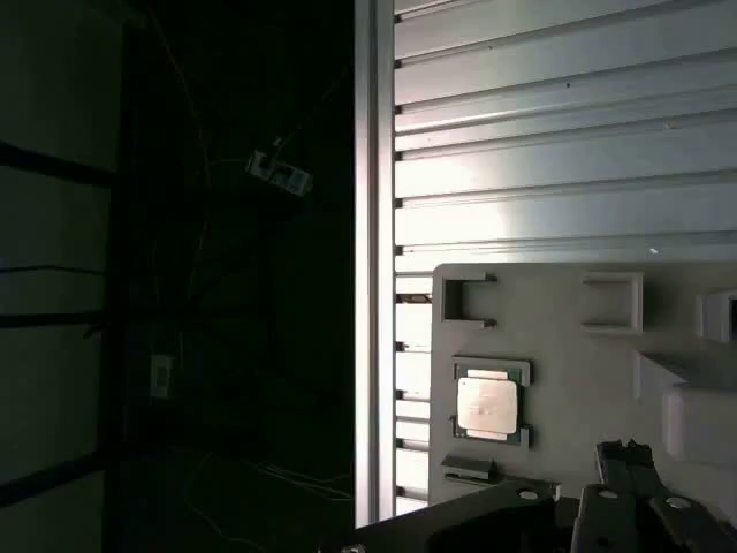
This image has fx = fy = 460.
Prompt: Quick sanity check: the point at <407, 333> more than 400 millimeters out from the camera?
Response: no

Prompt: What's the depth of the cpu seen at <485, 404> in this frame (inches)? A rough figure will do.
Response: around 12 inches

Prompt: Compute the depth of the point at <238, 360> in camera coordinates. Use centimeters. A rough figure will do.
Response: around 133 centimeters

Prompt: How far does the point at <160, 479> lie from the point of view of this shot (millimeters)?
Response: around 1413 millimeters

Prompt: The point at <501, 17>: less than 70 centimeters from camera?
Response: yes

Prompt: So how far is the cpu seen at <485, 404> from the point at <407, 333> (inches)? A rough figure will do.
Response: around 3 inches

